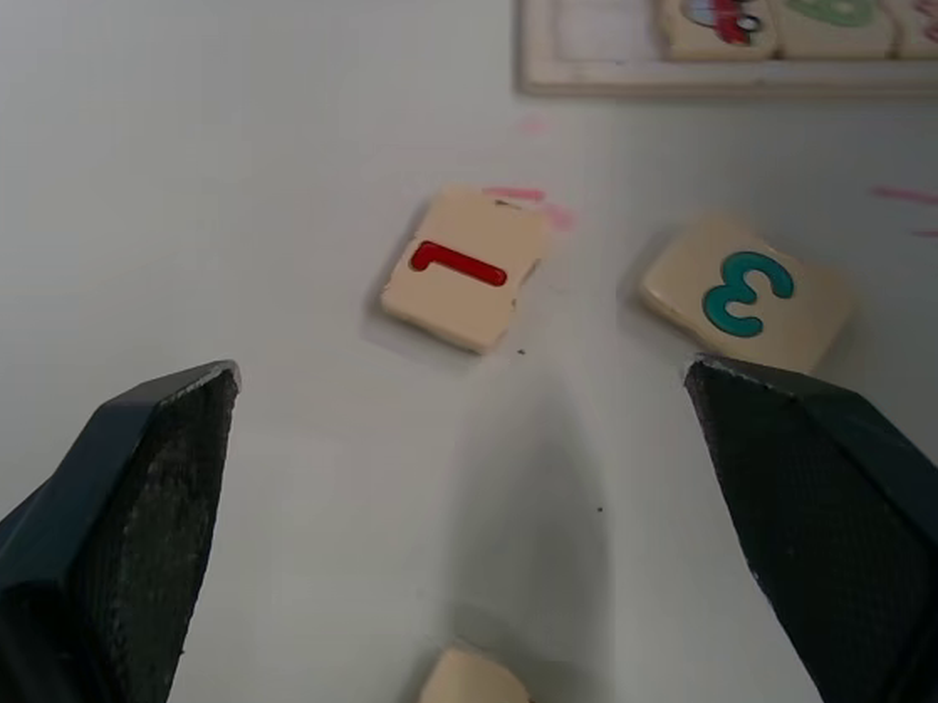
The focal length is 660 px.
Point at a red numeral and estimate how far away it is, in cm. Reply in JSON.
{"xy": [428, 252], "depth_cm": 14.5}
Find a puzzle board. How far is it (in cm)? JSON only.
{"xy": [593, 39], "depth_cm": 17.8}
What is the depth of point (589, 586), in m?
0.113
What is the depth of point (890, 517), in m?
0.061
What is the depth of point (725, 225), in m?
0.145
